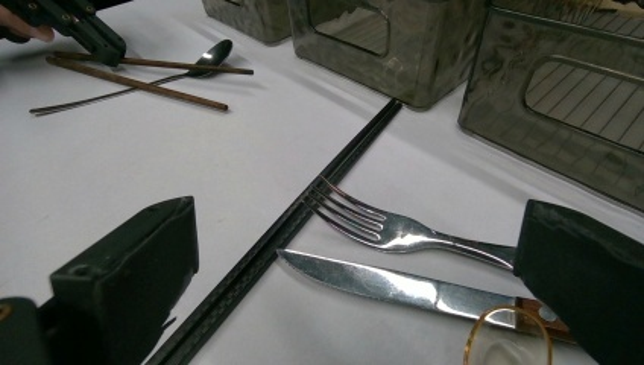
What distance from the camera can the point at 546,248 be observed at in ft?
0.249

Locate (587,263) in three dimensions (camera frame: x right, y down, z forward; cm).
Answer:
(5.3, 1.6, 6.6)

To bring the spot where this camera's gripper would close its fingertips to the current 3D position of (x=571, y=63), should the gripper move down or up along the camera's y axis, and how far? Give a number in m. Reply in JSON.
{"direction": "up", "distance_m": 0.061}

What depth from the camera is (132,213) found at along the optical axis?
197mm

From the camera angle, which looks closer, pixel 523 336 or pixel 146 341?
pixel 146 341

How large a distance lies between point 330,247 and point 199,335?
0.233ft

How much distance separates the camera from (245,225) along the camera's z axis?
0.598 feet

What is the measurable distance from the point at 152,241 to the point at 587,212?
0.198 metres

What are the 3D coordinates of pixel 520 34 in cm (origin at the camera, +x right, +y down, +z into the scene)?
(9.7, -7.2, 16.0)

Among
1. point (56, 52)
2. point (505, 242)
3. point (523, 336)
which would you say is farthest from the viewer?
point (56, 52)

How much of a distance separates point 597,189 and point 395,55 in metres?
0.139

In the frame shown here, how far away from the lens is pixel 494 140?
20.3cm

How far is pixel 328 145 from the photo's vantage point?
0.221 m

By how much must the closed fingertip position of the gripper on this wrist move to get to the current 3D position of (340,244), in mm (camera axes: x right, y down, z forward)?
(1, 25, 56)

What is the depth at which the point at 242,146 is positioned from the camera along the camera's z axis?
0.752ft

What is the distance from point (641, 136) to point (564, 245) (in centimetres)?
19.2

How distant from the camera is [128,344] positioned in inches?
2.41

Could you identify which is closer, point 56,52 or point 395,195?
point 395,195

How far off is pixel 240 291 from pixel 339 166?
9.3cm

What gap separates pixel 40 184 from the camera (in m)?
0.225

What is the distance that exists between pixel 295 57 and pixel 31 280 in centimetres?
25.5

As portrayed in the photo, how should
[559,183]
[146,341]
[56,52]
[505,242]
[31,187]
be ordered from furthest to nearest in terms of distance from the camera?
[56,52], [31,187], [559,183], [505,242], [146,341]

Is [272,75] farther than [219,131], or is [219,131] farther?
[272,75]

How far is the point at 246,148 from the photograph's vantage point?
22.8 centimetres

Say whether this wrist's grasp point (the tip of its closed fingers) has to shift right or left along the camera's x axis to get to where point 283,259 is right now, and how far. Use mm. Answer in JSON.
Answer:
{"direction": "left", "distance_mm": 28}

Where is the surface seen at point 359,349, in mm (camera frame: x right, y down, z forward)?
(15, 68, 134)

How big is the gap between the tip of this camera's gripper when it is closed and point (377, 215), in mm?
69
